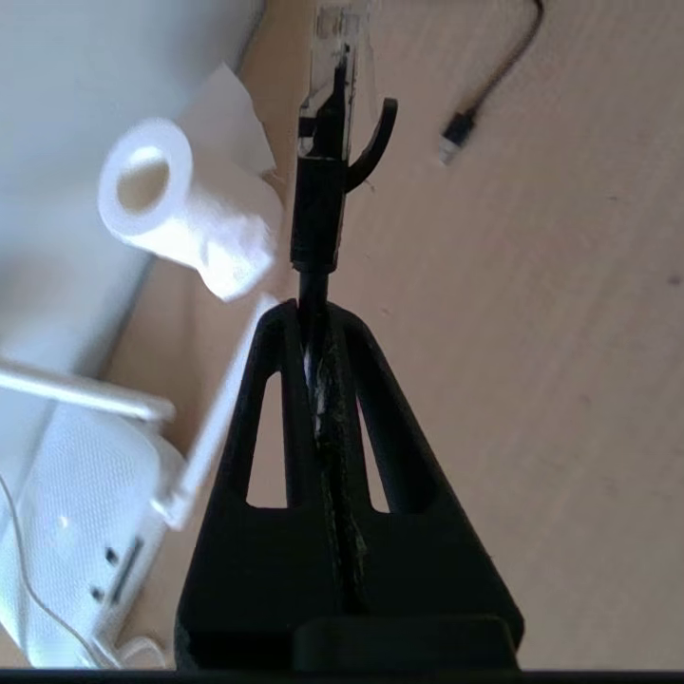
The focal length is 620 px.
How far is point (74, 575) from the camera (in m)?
0.436
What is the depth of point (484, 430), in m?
0.327
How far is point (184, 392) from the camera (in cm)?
44.7
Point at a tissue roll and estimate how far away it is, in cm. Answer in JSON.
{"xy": [186, 207], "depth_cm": 34.8}
